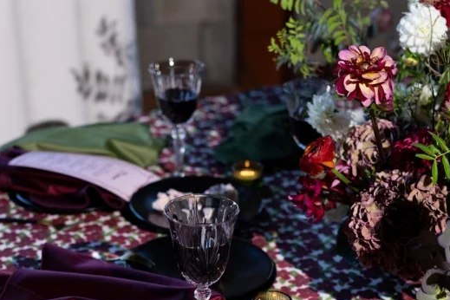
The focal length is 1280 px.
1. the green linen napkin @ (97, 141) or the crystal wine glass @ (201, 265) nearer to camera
The crystal wine glass.
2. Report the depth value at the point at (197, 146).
1.97 metres.
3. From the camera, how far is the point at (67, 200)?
1.72 metres.
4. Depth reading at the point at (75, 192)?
1.70 metres.
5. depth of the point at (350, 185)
1.45 metres.
